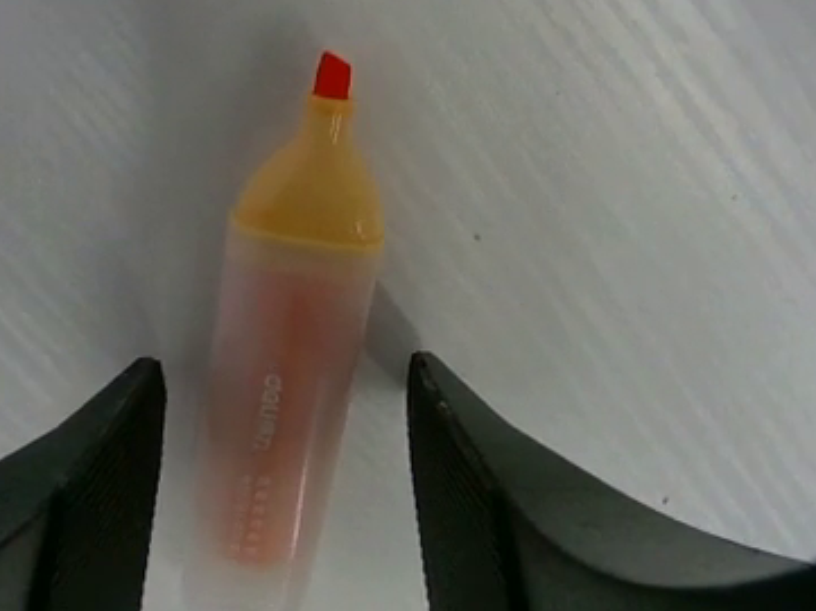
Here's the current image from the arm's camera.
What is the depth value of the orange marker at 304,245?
133 millimetres
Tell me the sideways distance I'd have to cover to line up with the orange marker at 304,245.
4 millimetres to the right
